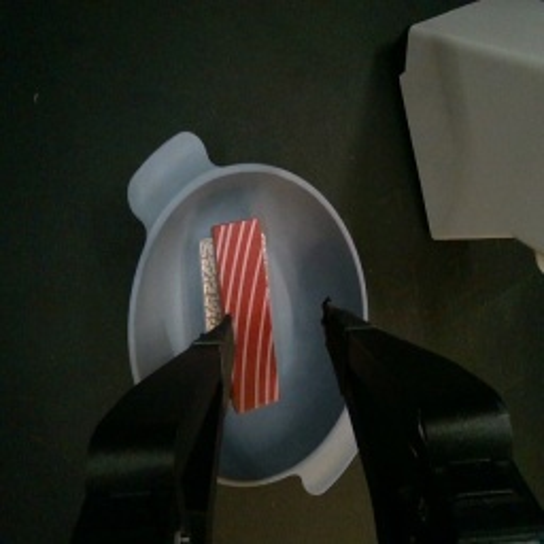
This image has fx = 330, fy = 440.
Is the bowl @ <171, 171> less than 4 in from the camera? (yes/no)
no
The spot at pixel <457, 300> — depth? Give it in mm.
It's roughly 255 mm from the lens.
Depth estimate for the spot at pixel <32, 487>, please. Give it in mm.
It's 200 mm away.
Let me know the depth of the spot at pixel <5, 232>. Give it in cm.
Depth: 19.0 cm.
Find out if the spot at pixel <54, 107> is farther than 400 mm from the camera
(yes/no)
no
